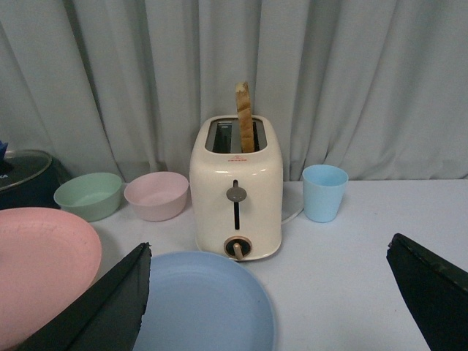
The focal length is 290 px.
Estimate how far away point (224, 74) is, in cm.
49.0
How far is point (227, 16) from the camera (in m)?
0.439
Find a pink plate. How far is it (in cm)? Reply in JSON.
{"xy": [49, 246], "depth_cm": 45.8}
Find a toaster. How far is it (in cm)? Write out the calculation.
Location: (236, 186)
Edges: (190, 187), (281, 187)
Span in the image = 281 - 190 = 91 px
Real span: about 12.1 cm
Distance from the camera = focal length * real span / span in the image = 290 * 12.1 / 91 = 38.6 cm
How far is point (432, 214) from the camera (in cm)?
52.4
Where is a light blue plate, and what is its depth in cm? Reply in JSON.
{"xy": [208, 303], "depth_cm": 37.1}
